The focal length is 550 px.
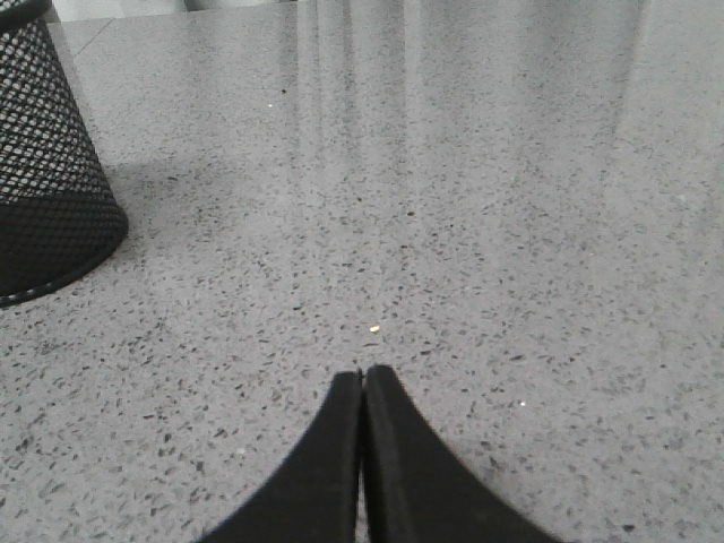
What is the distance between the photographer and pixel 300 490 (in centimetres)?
7.1

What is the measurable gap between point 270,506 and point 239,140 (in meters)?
0.28

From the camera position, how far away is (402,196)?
25.7 cm

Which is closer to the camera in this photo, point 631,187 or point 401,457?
point 401,457

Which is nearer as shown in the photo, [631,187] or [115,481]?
[115,481]

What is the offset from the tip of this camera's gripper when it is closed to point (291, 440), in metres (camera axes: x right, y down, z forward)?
(-0.022, 0.019, 0.039)

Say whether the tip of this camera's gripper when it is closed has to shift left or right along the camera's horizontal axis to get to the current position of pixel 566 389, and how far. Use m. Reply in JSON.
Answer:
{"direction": "right", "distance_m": 0.058}

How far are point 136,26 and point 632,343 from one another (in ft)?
1.75

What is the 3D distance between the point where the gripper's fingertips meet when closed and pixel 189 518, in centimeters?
6.0

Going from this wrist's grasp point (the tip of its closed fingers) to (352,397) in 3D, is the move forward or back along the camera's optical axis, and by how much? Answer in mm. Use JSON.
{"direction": "back", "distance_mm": 19}

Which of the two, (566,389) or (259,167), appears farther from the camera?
(259,167)

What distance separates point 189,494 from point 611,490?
0.350ft

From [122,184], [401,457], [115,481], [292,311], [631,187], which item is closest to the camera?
[401,457]

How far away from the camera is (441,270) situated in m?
0.21

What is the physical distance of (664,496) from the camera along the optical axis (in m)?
0.14

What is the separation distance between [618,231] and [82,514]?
0.21 m

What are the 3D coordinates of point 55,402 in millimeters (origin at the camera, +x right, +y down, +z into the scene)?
(-96, 44, 172)

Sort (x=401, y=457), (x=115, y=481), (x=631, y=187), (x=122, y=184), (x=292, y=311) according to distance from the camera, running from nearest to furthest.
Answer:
(x=401, y=457) → (x=115, y=481) → (x=292, y=311) → (x=631, y=187) → (x=122, y=184)

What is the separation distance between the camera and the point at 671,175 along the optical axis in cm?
25.3

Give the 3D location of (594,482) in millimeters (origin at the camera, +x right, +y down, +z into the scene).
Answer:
(57, 56, 140)

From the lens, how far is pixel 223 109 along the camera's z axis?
1.169 feet

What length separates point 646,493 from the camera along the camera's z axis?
0.449 feet

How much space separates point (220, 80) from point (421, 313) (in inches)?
11.16

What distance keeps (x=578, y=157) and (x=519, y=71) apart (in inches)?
4.85

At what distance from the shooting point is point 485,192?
0.25 meters

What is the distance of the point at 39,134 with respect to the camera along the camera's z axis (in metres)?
0.20

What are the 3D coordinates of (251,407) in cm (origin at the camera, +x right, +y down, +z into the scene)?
(-3.4, 4.4, 16.6)
